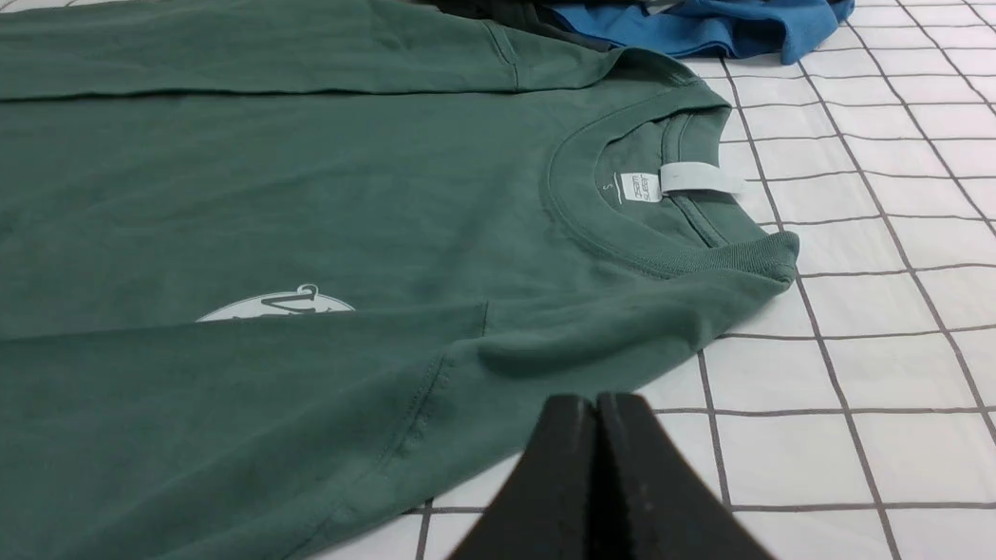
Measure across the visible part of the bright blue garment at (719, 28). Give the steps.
Physical size ≈ 16.8 cm
Opposite edges: (579, 33), (838, 24)
Size in the image = √((838 - 579)² + (33 - 24)²) = 259 px
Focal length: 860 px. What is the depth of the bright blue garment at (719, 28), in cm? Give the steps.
Distance from the camera = focal length · physical size / size in the image = 860 · 16.8 / 259 = 55.8 cm
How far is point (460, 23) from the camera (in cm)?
56.5
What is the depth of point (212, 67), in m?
0.541
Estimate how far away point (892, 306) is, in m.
0.360
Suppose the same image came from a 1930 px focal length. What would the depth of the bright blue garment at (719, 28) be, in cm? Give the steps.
Distance from the camera = focal length · physical size / size in the image = 1930 · 16.8 / 259 = 125.2 cm
